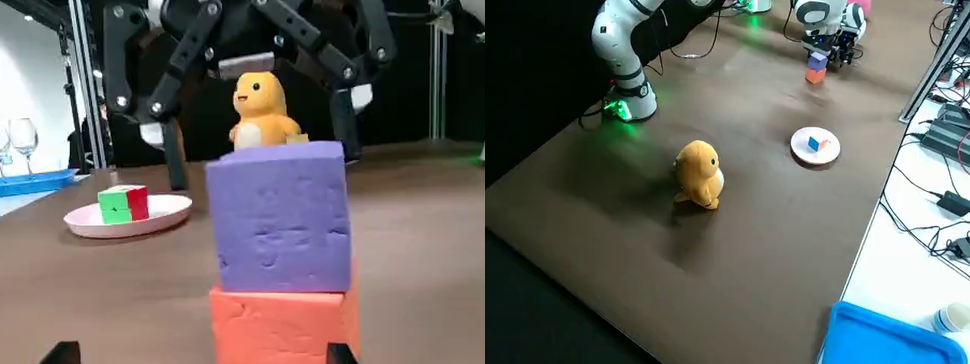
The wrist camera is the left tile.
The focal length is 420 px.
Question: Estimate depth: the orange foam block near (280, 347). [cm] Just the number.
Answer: 19.1

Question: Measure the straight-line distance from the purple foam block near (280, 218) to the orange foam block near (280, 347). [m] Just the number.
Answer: 0.061

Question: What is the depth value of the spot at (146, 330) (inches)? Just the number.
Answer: 11.1

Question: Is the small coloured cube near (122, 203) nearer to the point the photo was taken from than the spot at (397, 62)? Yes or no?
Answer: yes

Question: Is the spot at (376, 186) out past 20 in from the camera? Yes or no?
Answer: yes

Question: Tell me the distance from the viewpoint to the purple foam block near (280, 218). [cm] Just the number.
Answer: 18.6

